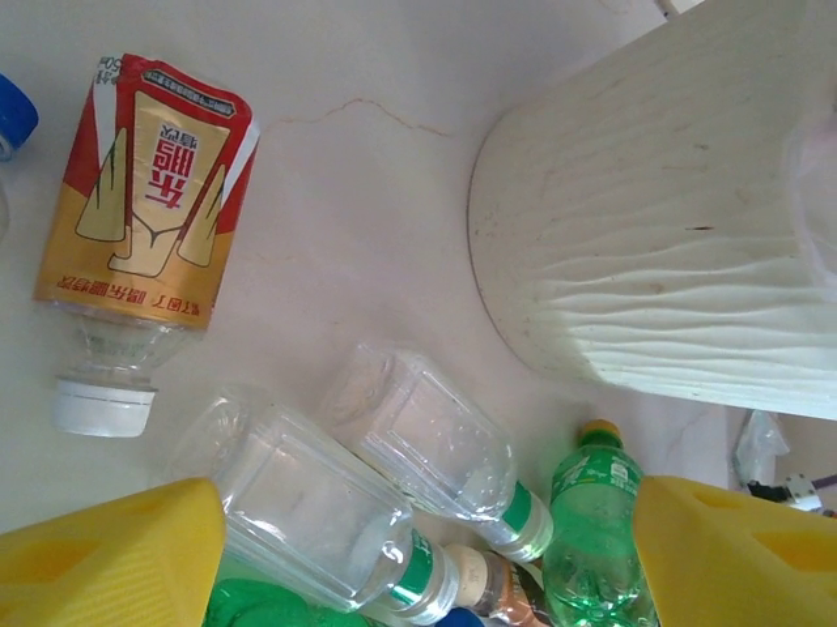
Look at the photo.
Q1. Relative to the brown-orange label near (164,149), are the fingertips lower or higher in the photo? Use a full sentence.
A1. In the photo, the fingertips appear lower than the brown-orange label near (164,149).

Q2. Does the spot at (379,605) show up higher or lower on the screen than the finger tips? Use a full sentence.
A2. The spot at (379,605) is lower in the image.

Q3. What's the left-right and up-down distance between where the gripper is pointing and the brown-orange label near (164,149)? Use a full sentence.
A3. For a straight-on approach to the brown-orange label near (164,149), shift the end effector 89 millimeters left and 47 millimeters up.

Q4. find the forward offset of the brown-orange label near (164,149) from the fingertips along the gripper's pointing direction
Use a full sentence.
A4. Depth-wise, along the approach, the brown-orange label near (164,149) lies in front of the fingers by 111 millimeters.

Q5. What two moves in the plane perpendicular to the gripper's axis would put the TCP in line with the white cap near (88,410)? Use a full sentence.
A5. The sideways and vertical offset from the gripper's axis to the white cap near (88,410) is 112 millimeters left and 31 millimeters down.

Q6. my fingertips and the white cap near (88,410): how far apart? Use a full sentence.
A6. The Euclidean distance from the gripper fingertips to the white cap near (88,410) is 135 millimeters.

